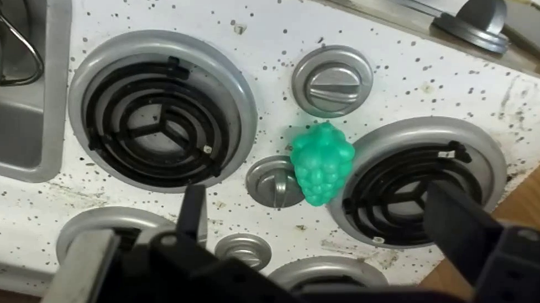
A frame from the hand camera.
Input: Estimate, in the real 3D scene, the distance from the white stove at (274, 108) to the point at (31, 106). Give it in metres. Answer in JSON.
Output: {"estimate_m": 0.188}
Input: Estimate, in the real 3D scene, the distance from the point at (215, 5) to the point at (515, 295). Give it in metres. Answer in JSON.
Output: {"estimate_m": 0.215}
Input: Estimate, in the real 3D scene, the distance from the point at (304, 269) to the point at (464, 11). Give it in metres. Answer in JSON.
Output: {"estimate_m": 0.251}
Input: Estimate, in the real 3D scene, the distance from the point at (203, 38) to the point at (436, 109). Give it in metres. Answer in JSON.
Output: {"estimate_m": 0.168}
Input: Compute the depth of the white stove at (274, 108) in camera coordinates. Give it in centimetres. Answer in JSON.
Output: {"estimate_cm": 29.0}
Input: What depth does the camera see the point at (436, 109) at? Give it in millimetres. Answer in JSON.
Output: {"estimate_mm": 291}
